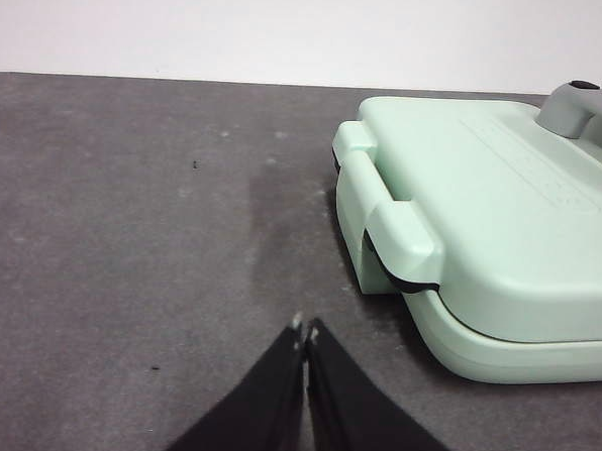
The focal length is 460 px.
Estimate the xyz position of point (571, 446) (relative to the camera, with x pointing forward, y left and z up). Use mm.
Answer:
(230, -136, -112)

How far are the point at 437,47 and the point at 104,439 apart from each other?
680 mm

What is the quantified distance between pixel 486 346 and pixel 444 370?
2.42 inches

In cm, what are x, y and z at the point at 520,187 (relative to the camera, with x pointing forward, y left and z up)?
(26.6, -12.7, 2.2)

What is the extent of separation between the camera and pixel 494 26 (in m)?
0.69

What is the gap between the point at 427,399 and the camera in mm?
247

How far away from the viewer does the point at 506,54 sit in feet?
2.36

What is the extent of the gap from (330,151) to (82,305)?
30.7cm

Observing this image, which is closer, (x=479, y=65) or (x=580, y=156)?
(x=580, y=156)

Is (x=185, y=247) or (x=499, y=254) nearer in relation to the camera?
(x=499, y=254)

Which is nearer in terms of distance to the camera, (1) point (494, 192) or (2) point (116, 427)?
(2) point (116, 427)

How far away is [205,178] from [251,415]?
37.3 cm

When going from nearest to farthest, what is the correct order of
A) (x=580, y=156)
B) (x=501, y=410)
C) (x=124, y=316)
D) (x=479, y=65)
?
(x=501, y=410) → (x=124, y=316) → (x=580, y=156) → (x=479, y=65)

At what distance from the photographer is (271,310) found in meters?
0.29

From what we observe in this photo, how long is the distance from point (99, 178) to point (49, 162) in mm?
58

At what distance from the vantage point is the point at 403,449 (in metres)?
0.07

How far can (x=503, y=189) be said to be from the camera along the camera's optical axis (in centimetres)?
26.4

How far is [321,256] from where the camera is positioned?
1.130 ft

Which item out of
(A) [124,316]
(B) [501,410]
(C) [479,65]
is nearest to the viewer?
(B) [501,410]

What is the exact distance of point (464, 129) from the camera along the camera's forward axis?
338 millimetres

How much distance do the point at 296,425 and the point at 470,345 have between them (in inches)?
5.26

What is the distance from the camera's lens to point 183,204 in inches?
15.41

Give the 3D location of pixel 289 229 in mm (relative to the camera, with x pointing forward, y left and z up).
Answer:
(371, 9, -3)
